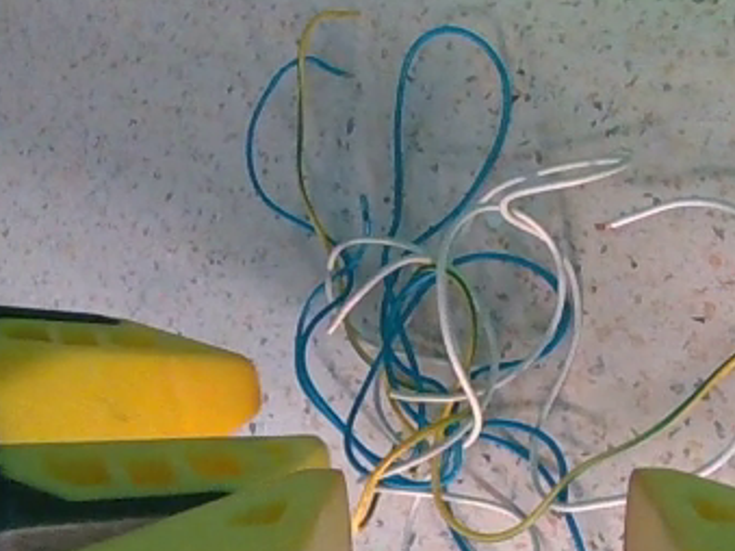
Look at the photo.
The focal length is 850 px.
depth of the surface at 642,211
Answer in a sentence.

The surface at 642,211 is at a depth of 7.9 inches.

Out of the surface at 707,426 and the surface at 523,385, which one is the farther away? Answer in a sentence.

Given the surface at 707,426 and the surface at 523,385, the farther one from the lens is the surface at 523,385.

Is the surface at 198,480 less than 3 inches out from the lens?

No.

How much distance separates the camera from the surface at 37,484? Answer in a sentence.

From the lens, the surface at 37,484 is about 5.4 inches away.

